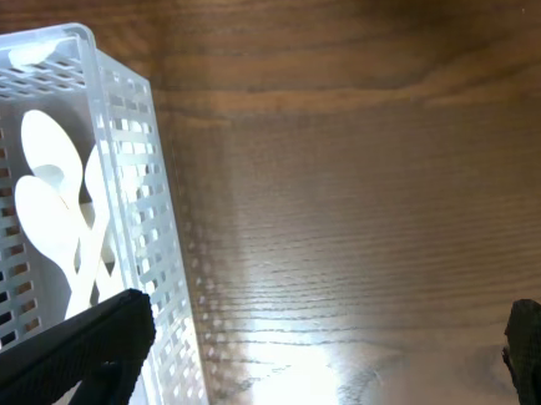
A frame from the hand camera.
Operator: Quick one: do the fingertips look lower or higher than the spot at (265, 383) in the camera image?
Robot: higher
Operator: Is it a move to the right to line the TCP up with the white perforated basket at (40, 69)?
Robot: no
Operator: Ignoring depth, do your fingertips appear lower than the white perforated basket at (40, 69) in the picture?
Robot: yes
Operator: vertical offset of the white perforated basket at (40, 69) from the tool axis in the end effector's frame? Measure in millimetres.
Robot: up 33
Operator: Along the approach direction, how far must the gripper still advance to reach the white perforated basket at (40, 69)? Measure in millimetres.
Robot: 163
